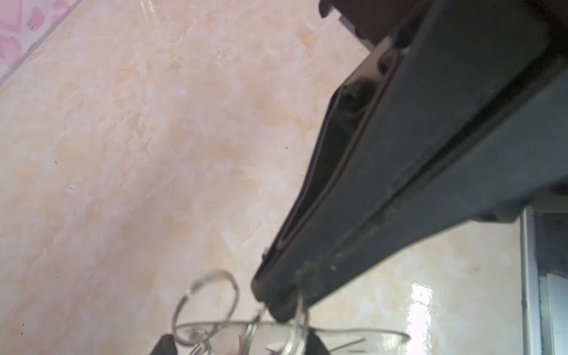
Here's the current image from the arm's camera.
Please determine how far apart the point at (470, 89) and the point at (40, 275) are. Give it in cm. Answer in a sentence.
The estimated distance from the point at (40, 275) to the point at (470, 89) is 39.2 cm.
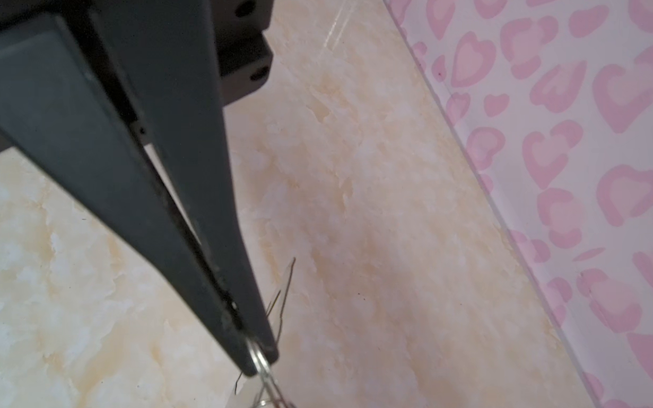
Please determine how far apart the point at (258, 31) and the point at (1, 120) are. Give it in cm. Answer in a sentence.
The estimated distance from the point at (1, 120) to the point at (258, 31) is 7.9 cm.
